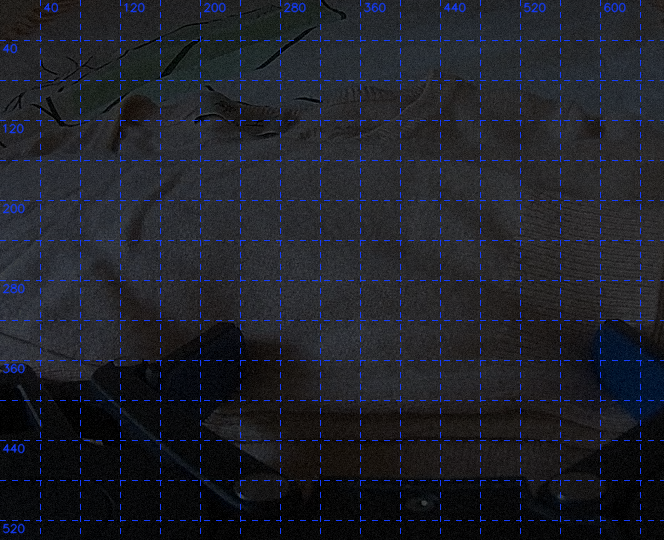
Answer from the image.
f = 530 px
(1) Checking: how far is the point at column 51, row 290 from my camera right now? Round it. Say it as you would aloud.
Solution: seventeen centimetres
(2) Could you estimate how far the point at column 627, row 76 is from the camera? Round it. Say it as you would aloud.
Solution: twenty-seven centimetres
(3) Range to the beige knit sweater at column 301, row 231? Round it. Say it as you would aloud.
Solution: seventeen centimetres
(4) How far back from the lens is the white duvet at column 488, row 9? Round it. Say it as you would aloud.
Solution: thirty-nine centimetres
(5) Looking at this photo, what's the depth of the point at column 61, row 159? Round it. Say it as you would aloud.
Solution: twenty-five centimetres
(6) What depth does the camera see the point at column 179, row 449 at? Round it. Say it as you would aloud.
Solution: seven centimetres
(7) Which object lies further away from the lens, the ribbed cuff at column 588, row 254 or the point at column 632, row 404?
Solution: the ribbed cuff at column 588, row 254
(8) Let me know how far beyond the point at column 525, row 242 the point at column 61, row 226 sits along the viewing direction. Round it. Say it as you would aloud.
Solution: five centimetres
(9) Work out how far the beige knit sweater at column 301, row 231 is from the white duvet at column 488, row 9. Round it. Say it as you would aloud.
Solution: thirty-two centimetres
